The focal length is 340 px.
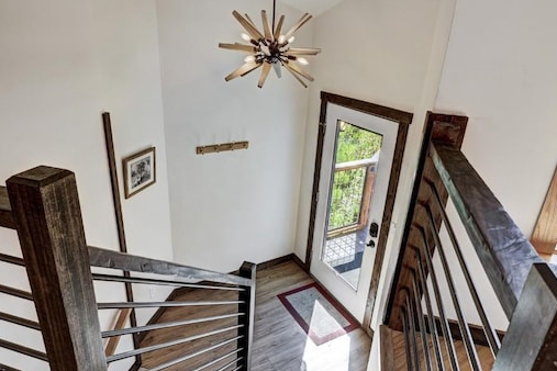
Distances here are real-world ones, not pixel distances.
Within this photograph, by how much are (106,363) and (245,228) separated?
3.12 meters

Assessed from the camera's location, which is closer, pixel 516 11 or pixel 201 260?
pixel 516 11

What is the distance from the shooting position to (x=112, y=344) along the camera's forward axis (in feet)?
8.27

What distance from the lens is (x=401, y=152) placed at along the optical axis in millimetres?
2732

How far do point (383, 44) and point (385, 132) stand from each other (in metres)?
0.70

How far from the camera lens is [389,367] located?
4.95ft

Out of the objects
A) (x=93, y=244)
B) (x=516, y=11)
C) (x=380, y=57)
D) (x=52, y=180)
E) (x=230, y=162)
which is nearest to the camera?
(x=52, y=180)

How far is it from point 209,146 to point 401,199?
70.2 inches

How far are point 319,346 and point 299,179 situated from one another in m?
1.78

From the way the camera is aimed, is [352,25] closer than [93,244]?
No

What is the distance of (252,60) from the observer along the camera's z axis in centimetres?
226

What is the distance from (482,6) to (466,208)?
3.55 feet

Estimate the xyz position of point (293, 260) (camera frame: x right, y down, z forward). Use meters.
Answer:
(0.19, 0.96, 4.41)

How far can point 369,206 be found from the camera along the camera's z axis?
3180 mm

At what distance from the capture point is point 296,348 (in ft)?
10.6

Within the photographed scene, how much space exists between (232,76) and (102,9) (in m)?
0.88

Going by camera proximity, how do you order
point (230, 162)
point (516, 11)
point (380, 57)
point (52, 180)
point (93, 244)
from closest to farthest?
point (52, 180)
point (516, 11)
point (93, 244)
point (380, 57)
point (230, 162)

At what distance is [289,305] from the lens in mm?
3729

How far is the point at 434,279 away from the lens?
1112mm

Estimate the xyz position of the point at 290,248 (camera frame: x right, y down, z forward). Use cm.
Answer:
(15, 81, 441)

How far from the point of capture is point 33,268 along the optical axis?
0.59 meters

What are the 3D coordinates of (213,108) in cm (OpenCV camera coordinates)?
(-60, -72, 313)

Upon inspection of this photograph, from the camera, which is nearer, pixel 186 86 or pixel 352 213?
pixel 186 86
